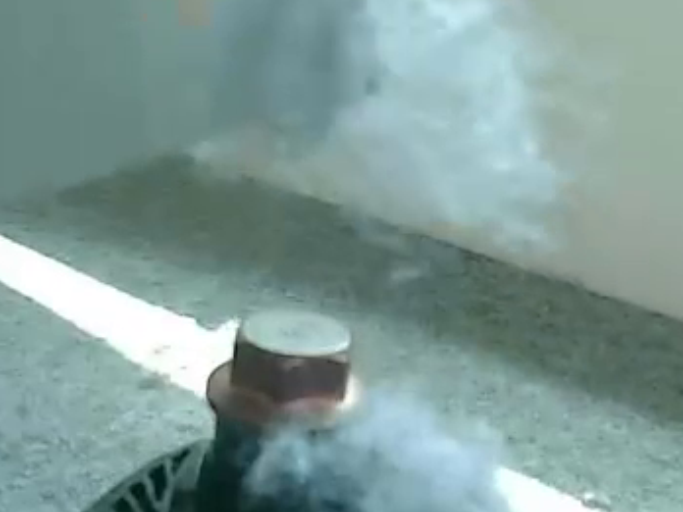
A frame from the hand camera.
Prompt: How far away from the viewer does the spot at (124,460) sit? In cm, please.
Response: 34 centimetres

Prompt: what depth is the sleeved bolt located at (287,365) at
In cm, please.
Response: 10 centimetres

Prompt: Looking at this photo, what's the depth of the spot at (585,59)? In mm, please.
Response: 465 millimetres

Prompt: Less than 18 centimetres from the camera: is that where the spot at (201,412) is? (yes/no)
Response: no

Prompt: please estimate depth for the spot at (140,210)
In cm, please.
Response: 56 centimetres

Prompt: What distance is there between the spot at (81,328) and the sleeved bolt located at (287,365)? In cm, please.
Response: 34 centimetres

